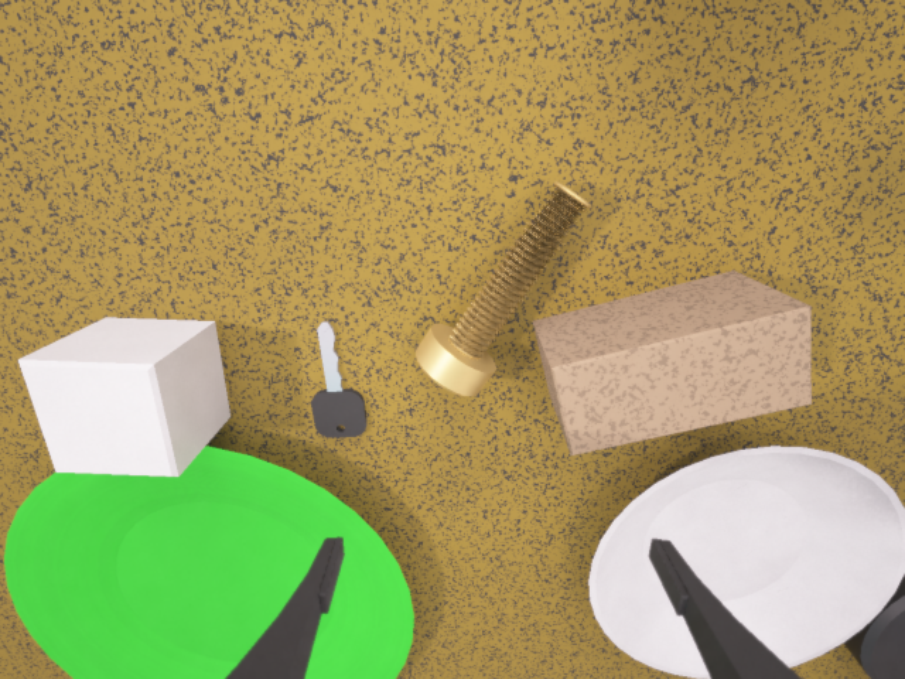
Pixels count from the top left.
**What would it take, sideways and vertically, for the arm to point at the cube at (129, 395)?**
To line the gripper up with the cube at (129, 395), it should move 12.1 centimeters left and 0.6 centimeters up.

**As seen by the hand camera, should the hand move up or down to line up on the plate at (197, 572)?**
Per the wrist feed, pointing the jaws at the plate at (197, 572) needs a move down.

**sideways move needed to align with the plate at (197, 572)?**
Compared with the fingertips, the plate at (197, 572) sits off to the side by 14.4 centimeters left.

